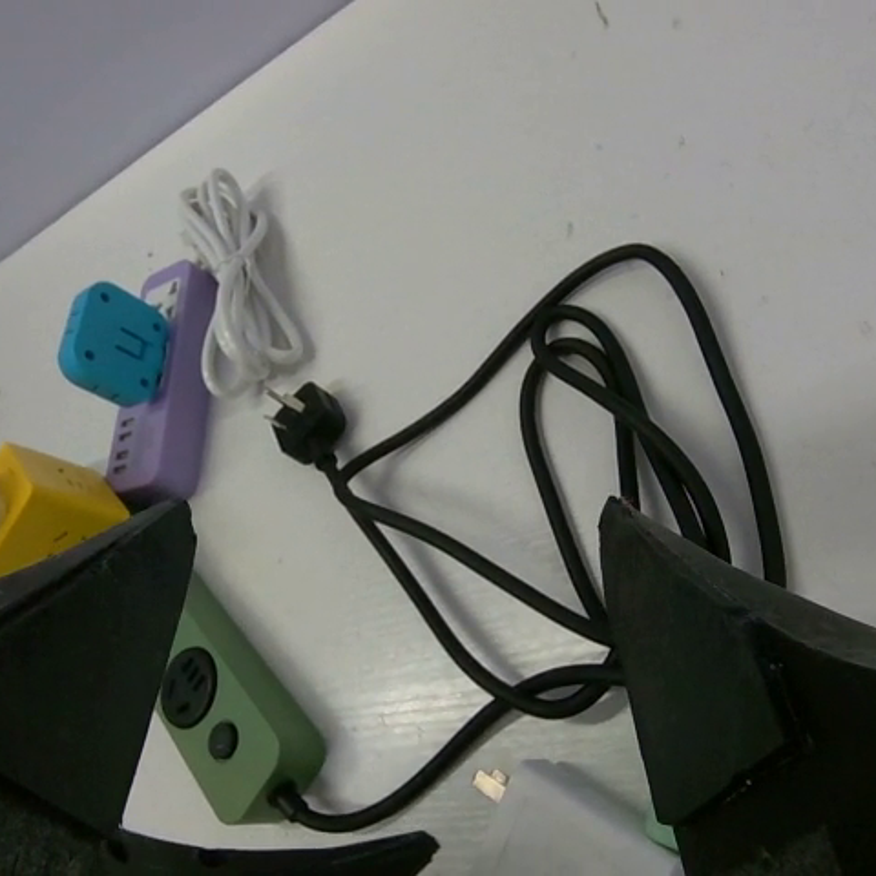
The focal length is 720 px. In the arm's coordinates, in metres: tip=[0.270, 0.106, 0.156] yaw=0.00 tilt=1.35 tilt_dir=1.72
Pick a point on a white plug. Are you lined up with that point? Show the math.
White plug: pixel (555, 825)
Spot straight below the gripper: (636, 627)
Offset right in the picture ~ -0.022 m
Offset up in the picture ~ -0.063 m
Picture right, in the arm's axes = (cos(yaw), sin(yaw)) = (cos(0.00), sin(0.00)) = (1.000, 0.000)
Picture up, in the arm's axes = (-sin(yaw), cos(yaw)) = (0.000, 1.000)
Move = offset right * picture right + offset up * picture up = -0.022 * (1.000, 0.000) + (-0.063) * (0.000, 1.000) = (-0.022, -0.063) m
New position = tip + move = (0.270, 0.106) + (-0.022, -0.063) = (0.248, 0.043) m
Distance to move = sqrt((-0.022)**2 + (-0.063)**2) = 0.067 m
Lined up (within 0.02 m)? 0.067 >= 0.02, so no
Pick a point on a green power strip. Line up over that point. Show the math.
Green power strip: pixel (247, 740)
Spot straight below the gripper: (636, 627)
Offset right in the picture ~ -0.162 m
Offset up in the picture ~ -0.037 m
Picture right, in the arm's axes = (cos(yaw), sin(yaw)) = (cos(0.00), sin(0.00)) = (1.000, 0.000)
Picture up, in the arm's axes = (-sin(yaw), cos(yaw)) = (0.000, 1.000)
Move = offset right * picture right + offset up * picture up = -0.162 * (1.000, 0.000) + (-0.037) * (0.000, 1.000) = (-0.162, -0.037) m
New position = tip + move = (0.270, 0.106) + (-0.162, -0.037) = (0.108, 0.069) m
Distance to move = sqrt((-0.162)**2 + (-0.037)**2) = 0.166 m
Lined up already (within 0.02 m)? 0.166 >= 0.02, so no
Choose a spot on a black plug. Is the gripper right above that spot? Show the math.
Black plug: pixel (312, 420)
Spot straight below the gripper: (636, 627)
Offset right in the picture ~ -0.143 m
Offset up in the picture ~ 0.112 m
Picture right, in the arm's axes = (cos(yaw), sin(yaw)) = (cos(0.00), sin(0.00)) = (1.000, 0.000)
Picture up, in the arm's axes = (-sin(yaw), cos(yaw)) = (0.000, 1.000)
Move = offset right * picture right + offset up * picture up = -0.143 * (1.000, 0.000) + 0.112 * (0.000, 1.000) = (-0.143, 0.112) m
New position = tip + move = (0.270, 0.106) + (-0.143, 0.112) = (0.127, 0.218) m
Distance to move = sqrt((-0.143)**2 + 0.112**2) = 0.182 m
Lined up (within 0.02 m)? 0.182 >= 0.02, so no
